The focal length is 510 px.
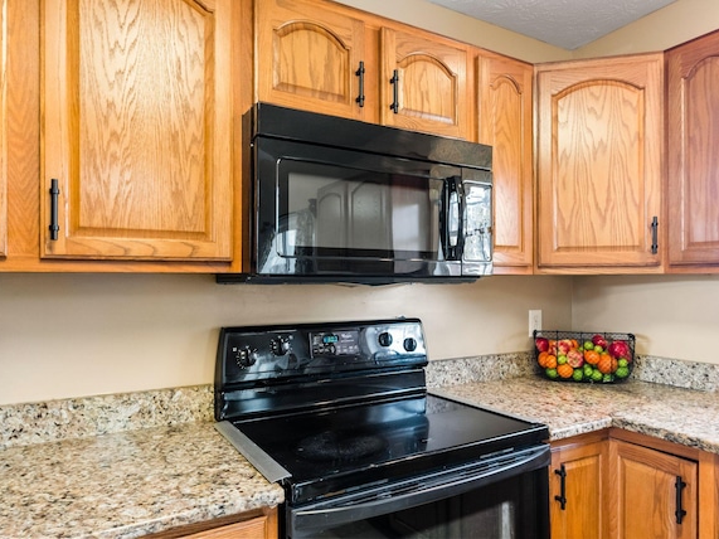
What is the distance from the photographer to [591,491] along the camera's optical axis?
1557 mm

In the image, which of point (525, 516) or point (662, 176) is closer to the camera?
point (525, 516)

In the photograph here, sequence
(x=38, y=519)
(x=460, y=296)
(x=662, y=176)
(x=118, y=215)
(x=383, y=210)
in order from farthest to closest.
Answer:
(x=460, y=296)
(x=662, y=176)
(x=383, y=210)
(x=118, y=215)
(x=38, y=519)

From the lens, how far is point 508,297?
2176 millimetres

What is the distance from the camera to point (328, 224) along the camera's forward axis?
1.35 m

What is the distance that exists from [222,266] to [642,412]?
1.34 metres

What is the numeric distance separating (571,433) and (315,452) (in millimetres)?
745

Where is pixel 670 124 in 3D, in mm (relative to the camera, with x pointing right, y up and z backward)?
(1055, 493, -1682)

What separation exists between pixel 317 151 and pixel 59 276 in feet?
2.55

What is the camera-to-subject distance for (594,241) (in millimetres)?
1775

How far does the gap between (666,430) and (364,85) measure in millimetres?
1310

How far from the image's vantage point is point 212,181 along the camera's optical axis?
4.27 ft

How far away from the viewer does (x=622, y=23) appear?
2.05m

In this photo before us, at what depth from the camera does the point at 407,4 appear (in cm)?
190

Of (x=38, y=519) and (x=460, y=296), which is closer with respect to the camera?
(x=38, y=519)

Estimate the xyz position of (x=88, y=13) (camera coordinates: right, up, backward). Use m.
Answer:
(-0.61, 0.58, -1.17)

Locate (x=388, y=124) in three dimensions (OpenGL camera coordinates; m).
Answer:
(0.09, 0.44, -1.54)

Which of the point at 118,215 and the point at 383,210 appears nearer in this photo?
the point at 118,215

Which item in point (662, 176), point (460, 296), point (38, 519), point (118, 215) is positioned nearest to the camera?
point (38, 519)

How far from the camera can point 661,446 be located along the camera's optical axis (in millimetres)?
1422

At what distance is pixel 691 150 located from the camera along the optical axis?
161 cm

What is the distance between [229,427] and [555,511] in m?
1.00

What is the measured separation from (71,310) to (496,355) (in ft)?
5.10
